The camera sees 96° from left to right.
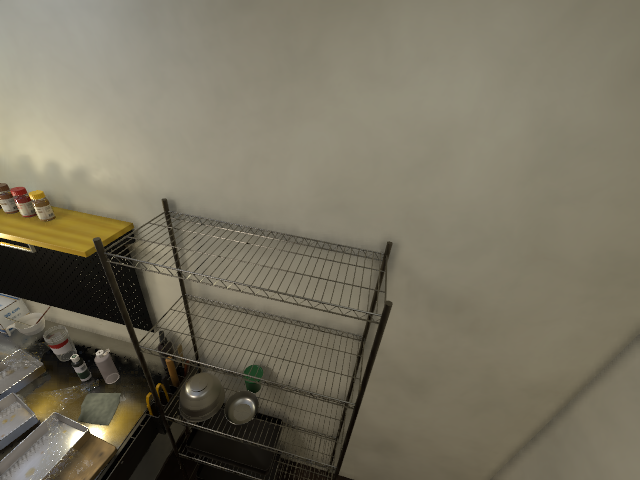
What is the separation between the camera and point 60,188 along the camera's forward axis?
3.486 feet

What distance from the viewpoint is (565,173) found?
69.1 cm

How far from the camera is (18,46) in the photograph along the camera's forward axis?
0.82 m

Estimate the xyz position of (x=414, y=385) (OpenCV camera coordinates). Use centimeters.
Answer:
(39.5, 60.8, 120.2)

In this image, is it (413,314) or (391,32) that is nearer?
(391,32)

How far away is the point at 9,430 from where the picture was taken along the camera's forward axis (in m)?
1.13

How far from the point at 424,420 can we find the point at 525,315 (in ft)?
2.38

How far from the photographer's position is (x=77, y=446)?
41.92 inches

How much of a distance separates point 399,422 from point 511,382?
1.814ft

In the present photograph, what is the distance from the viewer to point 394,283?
37.81 inches

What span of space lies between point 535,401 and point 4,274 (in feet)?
7.89

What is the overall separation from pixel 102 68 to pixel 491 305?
1.35 m

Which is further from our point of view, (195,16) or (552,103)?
(195,16)

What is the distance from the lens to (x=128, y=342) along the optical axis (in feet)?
4.93

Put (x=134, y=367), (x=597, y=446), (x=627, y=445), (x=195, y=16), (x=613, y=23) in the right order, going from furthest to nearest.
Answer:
(x=134, y=367)
(x=597, y=446)
(x=627, y=445)
(x=195, y=16)
(x=613, y=23)

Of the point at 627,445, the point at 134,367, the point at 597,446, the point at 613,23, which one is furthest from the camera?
the point at 134,367

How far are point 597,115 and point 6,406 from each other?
7.208ft

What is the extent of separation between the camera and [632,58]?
565 millimetres

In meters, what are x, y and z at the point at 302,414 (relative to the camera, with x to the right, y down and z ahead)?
(-0.092, 0.916, 1.511)

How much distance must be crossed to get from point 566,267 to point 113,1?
1375 millimetres

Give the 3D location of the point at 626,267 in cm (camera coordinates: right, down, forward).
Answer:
(82.2, 7.4, 77.2)

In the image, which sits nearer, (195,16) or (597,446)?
(195,16)

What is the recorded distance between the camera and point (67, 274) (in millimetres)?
1277
